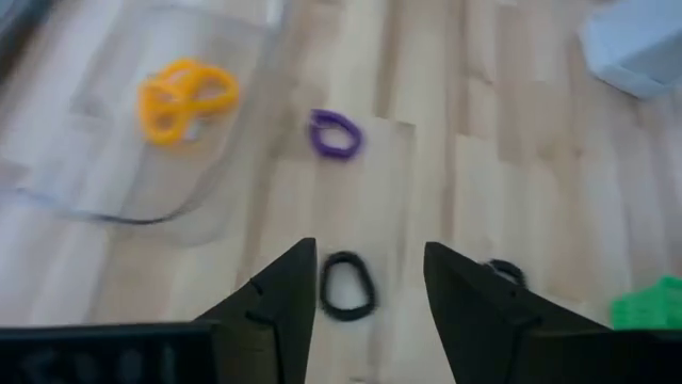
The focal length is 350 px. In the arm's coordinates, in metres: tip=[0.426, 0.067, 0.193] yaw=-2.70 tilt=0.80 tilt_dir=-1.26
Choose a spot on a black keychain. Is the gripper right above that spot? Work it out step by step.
Black keychain: at (348, 285)
Spot straight below the gripper: (327, 317)
Error right in the image: about 0.018 m
Error up in the image: about 0.026 m
Image right, in the arm's axes = (cos(yaw), sin(yaw)) = (cos(-2.70), sin(-2.70)) = (-0.904, -0.427)
Image up, in the arm's axes = (-sin(yaw), cos(yaw)) = (0.427, -0.904)
Move = error right * image right + error up * image up = 0.018 * (-0.904, -0.427) + 0.026 * (0.427, -0.904) = (-0.005, -0.031) m
New position = tip + move = (0.426, 0.067) + (-0.005, -0.031) = (0.421, 0.036) m
Length of the move = sqrt((-0.005)^2 + (-0.031)^2) = 0.031 m
Lined up (within 0.02 m)? 0.031 >= 0.02, so no
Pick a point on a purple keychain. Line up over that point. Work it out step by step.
Purple keychain: at (336, 136)
Spot straight below the gripper: (327, 317)
Error right in the image: about 0.005 m
Error up in the image: about 0.169 m
Image right, in the arm's axes = (cos(yaw), sin(yaw)) = (cos(-2.70), sin(-2.70)) = (-0.904, -0.427)
Image up, in the arm's axes = (-sin(yaw), cos(yaw)) = (0.427, -0.904)
Move = error right * image right + error up * image up = 0.005 * (-0.904, -0.427) + 0.169 * (0.427, -0.904) = (0.068, -0.155) m
New position = tip + move = (0.426, 0.067) + (0.068, -0.155) = (0.494, -0.088) m
Length of the move = sqrt(0.068^2 + (-0.155)^2) = 0.169 m
Lined up before the move (within 0.02 m)? 0.169 >= 0.02, so no
